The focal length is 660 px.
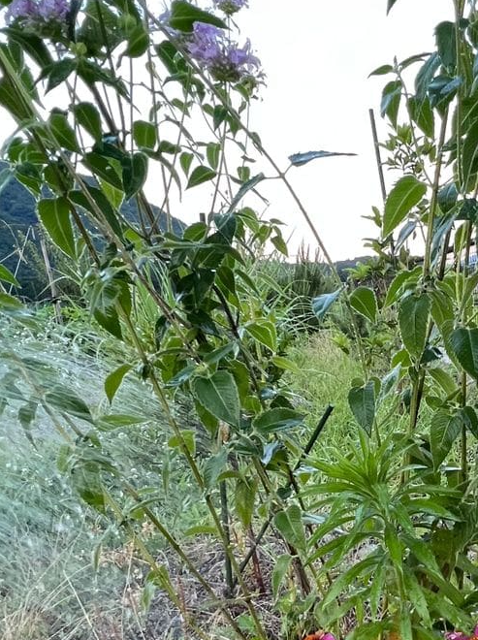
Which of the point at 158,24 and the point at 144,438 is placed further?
the point at 144,438

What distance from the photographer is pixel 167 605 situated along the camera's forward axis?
1.50 m

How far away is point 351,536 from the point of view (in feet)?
2.21

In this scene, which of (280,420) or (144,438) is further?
(144,438)

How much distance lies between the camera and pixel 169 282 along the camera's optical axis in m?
0.79

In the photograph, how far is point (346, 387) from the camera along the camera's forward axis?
2.42 m

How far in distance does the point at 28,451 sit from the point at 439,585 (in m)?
1.43

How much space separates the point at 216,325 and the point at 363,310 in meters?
0.20

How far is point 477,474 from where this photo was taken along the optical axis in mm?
675

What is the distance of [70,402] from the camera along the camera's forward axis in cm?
77

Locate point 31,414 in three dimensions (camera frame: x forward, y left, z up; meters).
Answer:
(0.79, 0.24, -0.11)

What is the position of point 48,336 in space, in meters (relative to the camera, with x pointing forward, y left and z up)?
(2.53, 0.71, -0.07)

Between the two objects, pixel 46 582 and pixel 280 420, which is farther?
pixel 46 582

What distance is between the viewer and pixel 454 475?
843 mm

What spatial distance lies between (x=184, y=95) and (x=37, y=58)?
0.24 m

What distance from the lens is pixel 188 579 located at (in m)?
1.55

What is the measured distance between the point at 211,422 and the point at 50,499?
1146mm

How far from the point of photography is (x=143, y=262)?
0.73 m

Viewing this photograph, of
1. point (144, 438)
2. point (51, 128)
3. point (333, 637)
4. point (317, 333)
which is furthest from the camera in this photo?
point (317, 333)

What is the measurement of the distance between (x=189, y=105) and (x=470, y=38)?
0.36 m

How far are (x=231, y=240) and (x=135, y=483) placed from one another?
1245 millimetres

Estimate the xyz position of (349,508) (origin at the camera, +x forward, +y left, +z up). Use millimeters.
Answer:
(718, -122, -208)

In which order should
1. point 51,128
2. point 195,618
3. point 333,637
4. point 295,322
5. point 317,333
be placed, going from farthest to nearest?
point 317,333
point 295,322
point 195,618
point 333,637
point 51,128
